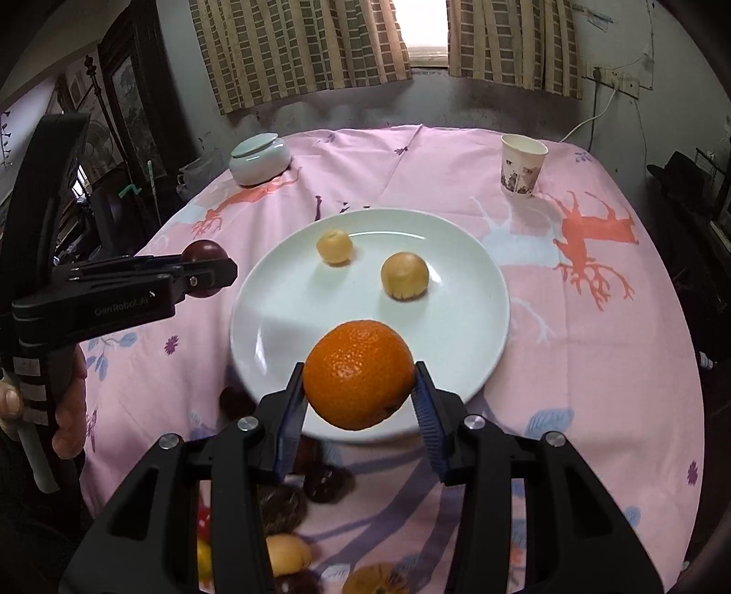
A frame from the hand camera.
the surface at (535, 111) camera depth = 71.7 cm.
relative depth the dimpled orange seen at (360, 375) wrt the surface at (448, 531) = -3.8 cm.
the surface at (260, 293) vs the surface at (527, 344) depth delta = 7.2 cm.
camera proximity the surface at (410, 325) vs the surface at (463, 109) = The surface at (410, 325).
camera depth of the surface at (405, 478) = 16.9 cm.
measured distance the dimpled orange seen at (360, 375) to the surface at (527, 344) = 18.5 cm.
